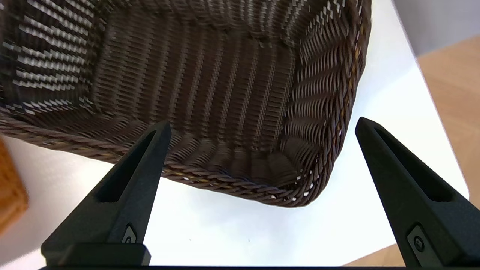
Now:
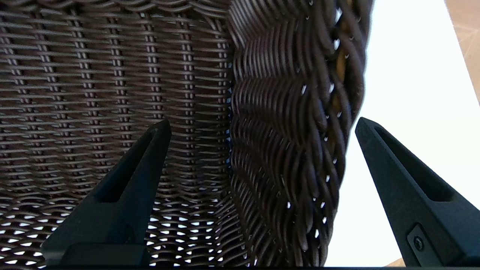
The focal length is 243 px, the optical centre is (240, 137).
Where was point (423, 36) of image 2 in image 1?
[407, 87]
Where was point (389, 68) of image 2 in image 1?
[385, 103]
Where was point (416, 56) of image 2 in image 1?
[403, 99]
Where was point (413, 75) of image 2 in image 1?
[401, 110]
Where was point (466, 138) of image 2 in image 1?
[444, 165]
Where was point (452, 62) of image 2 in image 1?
[428, 107]
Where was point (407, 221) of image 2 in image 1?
on the gripper
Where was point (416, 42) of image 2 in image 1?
[403, 90]
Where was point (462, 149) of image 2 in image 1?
[441, 173]
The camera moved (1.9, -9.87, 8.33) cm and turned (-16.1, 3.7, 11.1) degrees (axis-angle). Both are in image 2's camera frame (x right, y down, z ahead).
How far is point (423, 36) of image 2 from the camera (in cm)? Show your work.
In image 1: (407, 87)
Lens distortion: small
With the camera's turn undone = (407, 87) rotated by (16.1, -3.7, -11.1) degrees = (383, -20)
Disparity in y = -20 - 36 = -56 px
Pixels from centre = -20 - 137 = -157 px
Depth = (focal length * move down - pixels from centre * move ahead) / disparity = (243 * (-9.87) - (-157) * 8.33) / (-56) = (-2398.41 - (-1307.81)) / (-56) = -1090.6 / (-56) = 19.5 cm
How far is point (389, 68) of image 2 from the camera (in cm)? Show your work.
In image 1: (385, 103)
Lens distortion: small
With the camera's turn undone = (385, 103) rotated by (16.1, -3.7, -11.1) degrees = (361, 3)
Disparity in y = 3 - 68 = -65 px
Pixels from centre = 3 - 137 = -134 px
Depth = (focal length * move down - pixels from centre * move ahead) / disparity = (243 * (-9.87) - (-134) * 8.33) / (-65) = (-2398.41 - (-1116.22)) / (-65) = -1282.19 / (-65) = 19.7 cm
